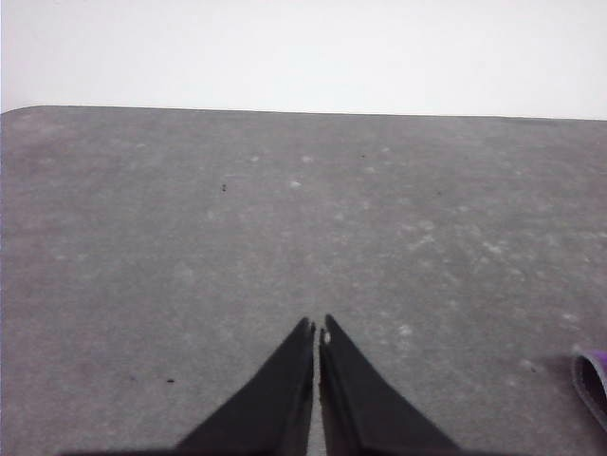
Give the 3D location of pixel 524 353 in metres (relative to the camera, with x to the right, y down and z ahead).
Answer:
(0.137, 0.083, 0.285)

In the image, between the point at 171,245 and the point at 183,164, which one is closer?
the point at 171,245

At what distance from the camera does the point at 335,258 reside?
0.364 meters

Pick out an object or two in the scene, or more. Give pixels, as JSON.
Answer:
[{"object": "clothes", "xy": [594, 379]}]

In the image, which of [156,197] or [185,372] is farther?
[156,197]

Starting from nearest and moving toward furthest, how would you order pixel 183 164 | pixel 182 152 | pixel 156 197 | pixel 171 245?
1. pixel 171 245
2. pixel 156 197
3. pixel 183 164
4. pixel 182 152

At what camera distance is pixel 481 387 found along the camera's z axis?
10.22 inches

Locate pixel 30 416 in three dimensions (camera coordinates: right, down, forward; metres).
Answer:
(-0.151, 0.100, 0.228)

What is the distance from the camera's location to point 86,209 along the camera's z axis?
412 mm

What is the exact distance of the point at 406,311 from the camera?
1.029 ft

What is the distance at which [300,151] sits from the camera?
570 mm

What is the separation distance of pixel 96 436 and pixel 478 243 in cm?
32.8

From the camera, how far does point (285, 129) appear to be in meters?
0.641

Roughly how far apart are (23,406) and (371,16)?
618 mm

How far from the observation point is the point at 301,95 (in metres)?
0.686

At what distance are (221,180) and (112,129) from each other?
0.230 meters

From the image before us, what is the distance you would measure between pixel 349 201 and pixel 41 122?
473 mm

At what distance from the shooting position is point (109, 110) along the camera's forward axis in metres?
0.677
